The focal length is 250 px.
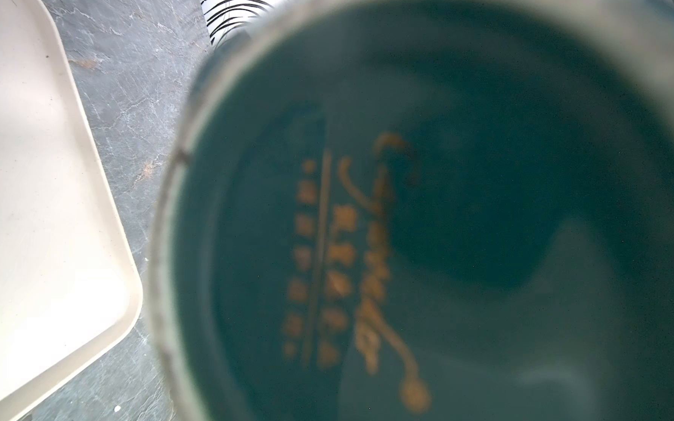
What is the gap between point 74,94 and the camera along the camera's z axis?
208mm

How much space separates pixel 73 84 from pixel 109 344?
0.20 m

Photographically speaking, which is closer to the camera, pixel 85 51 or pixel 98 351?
pixel 98 351

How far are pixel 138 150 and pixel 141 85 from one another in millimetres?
80

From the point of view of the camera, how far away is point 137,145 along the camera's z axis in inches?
10.86

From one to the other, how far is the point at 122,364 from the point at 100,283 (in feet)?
0.22

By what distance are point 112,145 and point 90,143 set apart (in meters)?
0.04

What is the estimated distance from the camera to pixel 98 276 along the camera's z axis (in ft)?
0.69

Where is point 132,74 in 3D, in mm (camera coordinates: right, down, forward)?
(-232, -145, 288)

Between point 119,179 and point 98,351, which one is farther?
point 119,179

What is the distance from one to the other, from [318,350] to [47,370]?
22.5 centimetres

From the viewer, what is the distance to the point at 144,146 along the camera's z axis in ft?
0.94

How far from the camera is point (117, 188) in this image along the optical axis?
0.24 metres

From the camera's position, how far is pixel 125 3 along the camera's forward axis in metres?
0.30

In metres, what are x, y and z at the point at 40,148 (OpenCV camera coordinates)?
(-0.217, -0.043, 0.187)

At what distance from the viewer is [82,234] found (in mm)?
204

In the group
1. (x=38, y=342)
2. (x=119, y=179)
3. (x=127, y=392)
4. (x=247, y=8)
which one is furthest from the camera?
(x=247, y=8)

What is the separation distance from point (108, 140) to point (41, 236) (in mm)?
104

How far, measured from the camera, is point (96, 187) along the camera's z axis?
0.22 metres

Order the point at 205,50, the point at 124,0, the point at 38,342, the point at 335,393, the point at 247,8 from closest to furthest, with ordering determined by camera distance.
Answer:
the point at 335,393 → the point at 38,342 → the point at 124,0 → the point at 205,50 → the point at 247,8

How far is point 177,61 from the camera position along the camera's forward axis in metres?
0.37

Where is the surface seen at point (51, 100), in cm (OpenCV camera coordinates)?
(-22.4, -8.1, 20.0)

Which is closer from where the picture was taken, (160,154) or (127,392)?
(127,392)
